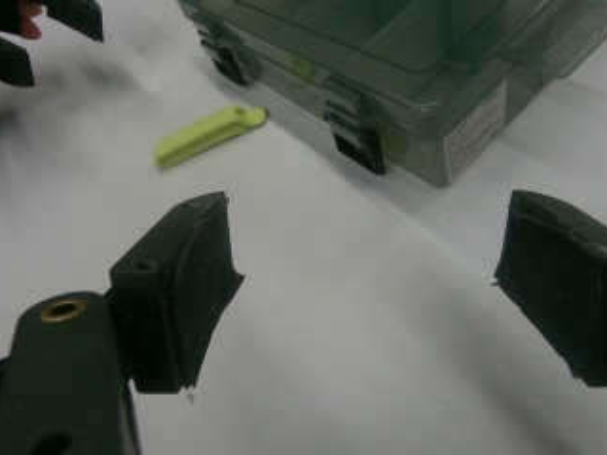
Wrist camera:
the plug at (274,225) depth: not in frame
